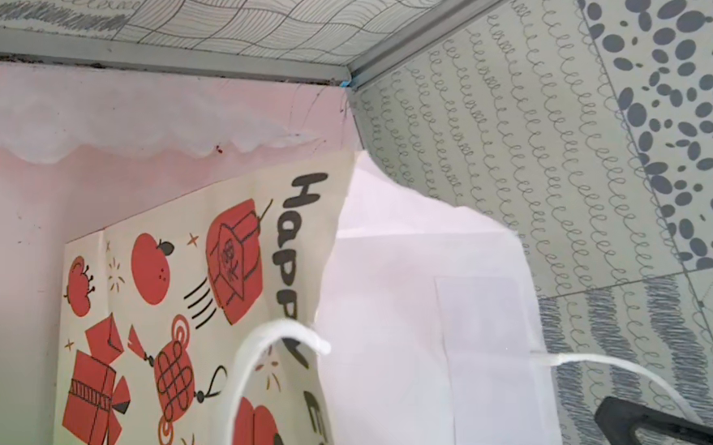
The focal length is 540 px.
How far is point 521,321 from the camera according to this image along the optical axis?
0.967 ft

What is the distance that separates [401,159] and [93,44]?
0.456 metres

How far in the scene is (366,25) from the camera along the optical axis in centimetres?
68.7

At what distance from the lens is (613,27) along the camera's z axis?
2.102ft

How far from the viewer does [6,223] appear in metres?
0.349

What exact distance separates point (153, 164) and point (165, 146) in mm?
24

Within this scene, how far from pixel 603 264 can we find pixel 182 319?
53.2 cm

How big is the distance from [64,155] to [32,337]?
139mm

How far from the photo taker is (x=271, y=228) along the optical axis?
0.732 ft

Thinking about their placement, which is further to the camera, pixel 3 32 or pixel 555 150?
pixel 555 150

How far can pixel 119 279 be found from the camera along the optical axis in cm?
30.2

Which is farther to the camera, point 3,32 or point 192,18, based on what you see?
point 192,18

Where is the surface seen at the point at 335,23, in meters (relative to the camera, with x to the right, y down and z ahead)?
(-0.030, -0.219, 0.643)

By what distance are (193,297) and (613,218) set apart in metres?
0.530

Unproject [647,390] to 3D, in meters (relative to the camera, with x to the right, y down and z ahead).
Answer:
(0.284, 0.160, 0.657)

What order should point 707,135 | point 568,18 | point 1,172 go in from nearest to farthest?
point 1,172, point 707,135, point 568,18

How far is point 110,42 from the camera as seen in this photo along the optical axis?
478mm

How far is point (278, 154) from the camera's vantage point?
600 mm

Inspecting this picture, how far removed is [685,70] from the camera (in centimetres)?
61.0

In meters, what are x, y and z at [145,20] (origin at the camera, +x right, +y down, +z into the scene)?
(-0.197, -0.178, 0.474)

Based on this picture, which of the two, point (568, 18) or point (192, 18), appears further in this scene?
point (568, 18)

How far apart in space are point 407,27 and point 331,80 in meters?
0.114

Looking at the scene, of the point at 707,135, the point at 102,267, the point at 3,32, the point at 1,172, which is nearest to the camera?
the point at 102,267
